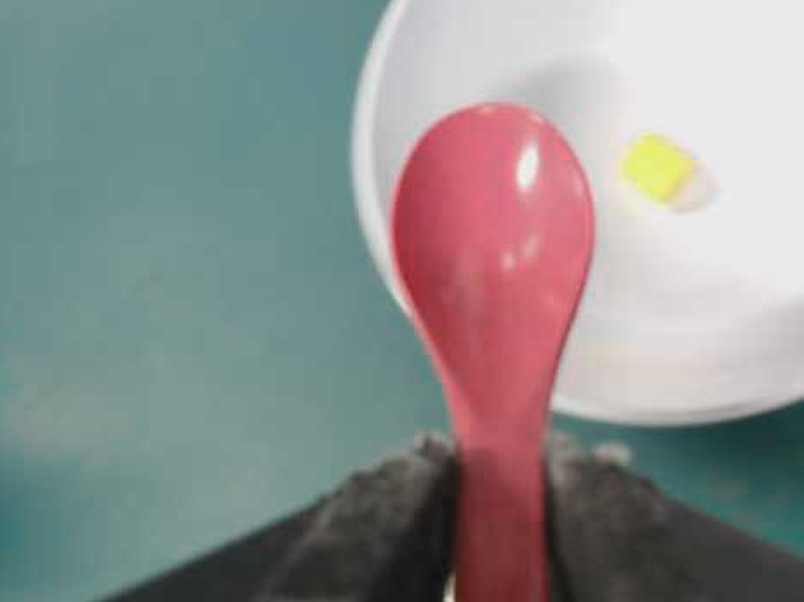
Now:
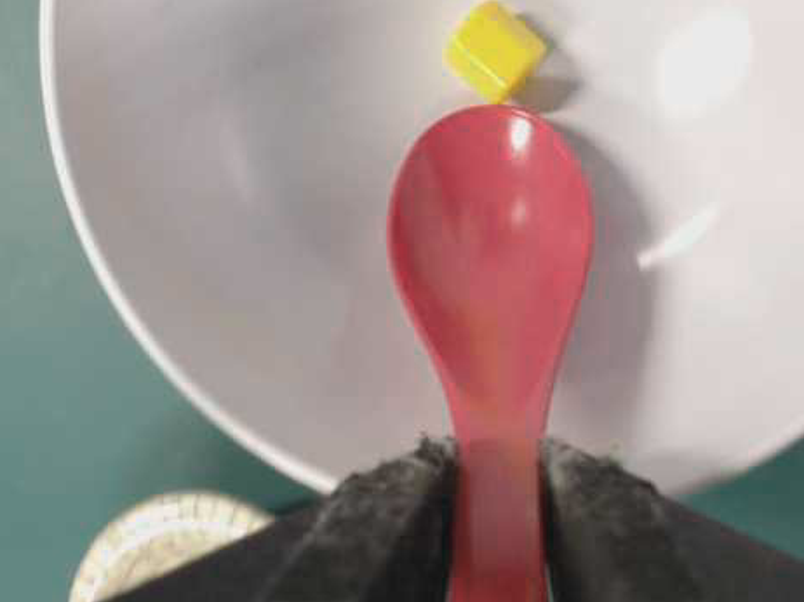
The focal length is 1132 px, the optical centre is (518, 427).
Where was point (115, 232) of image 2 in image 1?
[379, 231]
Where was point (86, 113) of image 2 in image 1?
[363, 159]
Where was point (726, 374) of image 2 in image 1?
out of view
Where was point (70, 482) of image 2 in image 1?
[290, 512]
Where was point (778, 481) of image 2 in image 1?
out of view
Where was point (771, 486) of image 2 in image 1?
out of view
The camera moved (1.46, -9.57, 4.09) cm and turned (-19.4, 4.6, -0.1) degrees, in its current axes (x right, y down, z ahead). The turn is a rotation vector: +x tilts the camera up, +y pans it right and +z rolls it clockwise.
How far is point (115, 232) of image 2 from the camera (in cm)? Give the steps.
Match in image 1: (379, 231)
Lens distortion: small
With the camera's turn undone = (379, 231) rotated by (19.4, -4.6, 0.1) degrees = (261, -213)
Parallax in y = -213 - 232 = -445 px
Pixels from centre = -213 - 427 = -640 px
Depth = (focal length * move down - pixels from centre * move ahead) / parallax = (1132 * (-9.57) - (-640) * 4.09) / (-445) = (-10833.24 - (-2617.6)) / (-445) = -8215.64 / (-445) = 18.5 cm
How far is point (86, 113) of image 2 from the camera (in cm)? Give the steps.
Match in image 1: (363, 159)
Lens distortion: small
With the camera's turn undone = (363, 159) rotated by (19.4, -4.6, 0.1) degrees = (237, -310)
Parallax in y = -310 - 113 = -423 px
Pixels from centre = -310 - 427 = -737 px
Depth = (focal length * move down - pixels from centre * move ahead) / parallax = (1132 * (-9.57) - (-737) * 4.09) / (-423) = (-10833.24 - (-3014.33)) / (-423) = -7818.91 / (-423) = 18.5 cm
